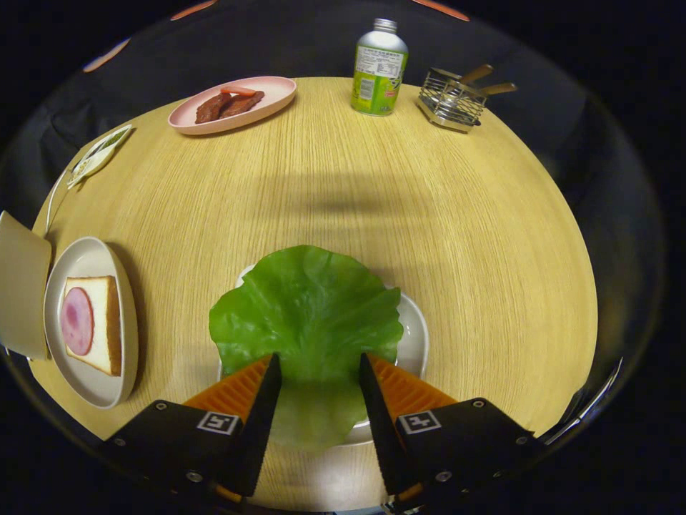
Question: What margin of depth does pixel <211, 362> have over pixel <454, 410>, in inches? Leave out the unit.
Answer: 3.0

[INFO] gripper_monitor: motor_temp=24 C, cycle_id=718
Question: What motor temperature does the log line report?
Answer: The log line reports a motor temperature of 24 C.

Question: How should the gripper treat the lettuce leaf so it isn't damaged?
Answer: Close the jaws gently and move slowly, since the leaf can tear or crush easily.

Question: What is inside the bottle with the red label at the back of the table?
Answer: The bottle's label is green, not red; its contents aren't visible.

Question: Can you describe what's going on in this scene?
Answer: A two-jawed gripper is over a light wood table, with a large green lettuce leaf between its jaws above a white dish. Around the table are a plate with bread and a round pink slice, an oval dish holding reddish-brown food, a bottle and a small wire basket. The area beyond the table is dark.

